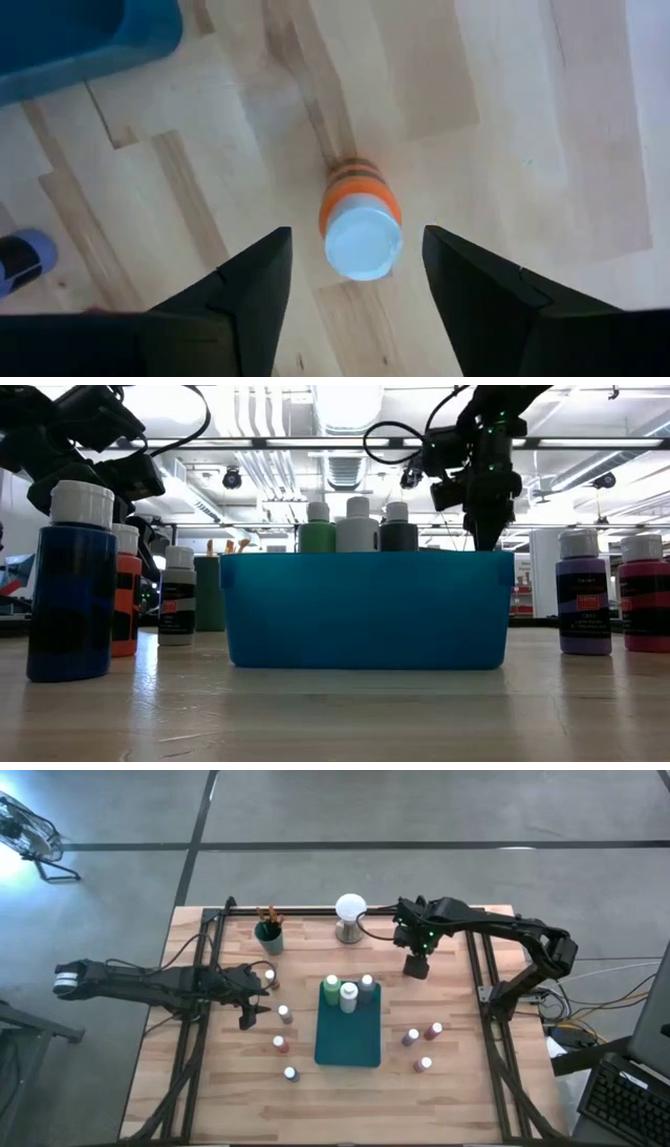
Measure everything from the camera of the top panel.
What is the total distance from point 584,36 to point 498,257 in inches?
7.07

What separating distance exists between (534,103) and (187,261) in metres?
0.240

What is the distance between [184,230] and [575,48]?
0.260 metres

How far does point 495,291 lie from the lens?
2.69 inches

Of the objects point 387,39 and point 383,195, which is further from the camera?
point 387,39

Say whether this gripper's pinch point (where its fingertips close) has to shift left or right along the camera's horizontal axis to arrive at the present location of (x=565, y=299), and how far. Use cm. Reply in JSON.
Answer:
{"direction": "right", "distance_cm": 3.2}

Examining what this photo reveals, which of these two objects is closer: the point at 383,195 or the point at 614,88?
the point at 383,195

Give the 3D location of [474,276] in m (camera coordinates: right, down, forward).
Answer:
(0.032, 0.020, 0.076)

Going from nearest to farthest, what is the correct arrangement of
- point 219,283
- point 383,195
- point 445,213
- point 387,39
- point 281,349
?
point 219,283, point 383,195, point 387,39, point 445,213, point 281,349

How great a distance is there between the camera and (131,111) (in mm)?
207

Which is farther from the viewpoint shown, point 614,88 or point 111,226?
point 111,226

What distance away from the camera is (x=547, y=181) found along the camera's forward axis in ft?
0.685

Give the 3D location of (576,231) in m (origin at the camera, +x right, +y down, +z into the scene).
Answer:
(0.156, 0.028, 0.215)

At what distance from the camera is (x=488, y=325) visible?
0.233ft

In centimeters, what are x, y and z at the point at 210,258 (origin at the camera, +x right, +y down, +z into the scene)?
(-8.2, 4.9, 22.8)

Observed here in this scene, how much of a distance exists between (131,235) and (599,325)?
0.816 ft

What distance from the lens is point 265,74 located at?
0.200 metres

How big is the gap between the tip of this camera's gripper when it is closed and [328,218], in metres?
0.023

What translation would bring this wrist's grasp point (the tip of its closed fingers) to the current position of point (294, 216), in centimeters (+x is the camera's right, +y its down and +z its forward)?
(-3.6, 0.1, 11.0)

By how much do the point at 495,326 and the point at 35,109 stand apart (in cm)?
26.9

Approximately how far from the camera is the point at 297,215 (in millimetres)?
219

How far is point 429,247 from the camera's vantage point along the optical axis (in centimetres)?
10.2

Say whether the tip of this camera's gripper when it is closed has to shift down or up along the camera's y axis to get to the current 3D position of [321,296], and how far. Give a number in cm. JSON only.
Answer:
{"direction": "down", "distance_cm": 5.6}

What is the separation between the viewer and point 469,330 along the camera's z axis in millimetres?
79

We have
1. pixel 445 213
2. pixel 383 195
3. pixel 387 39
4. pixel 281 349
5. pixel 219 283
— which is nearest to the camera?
pixel 219 283

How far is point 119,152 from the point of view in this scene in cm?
21.3

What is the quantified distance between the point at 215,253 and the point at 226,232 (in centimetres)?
1.7
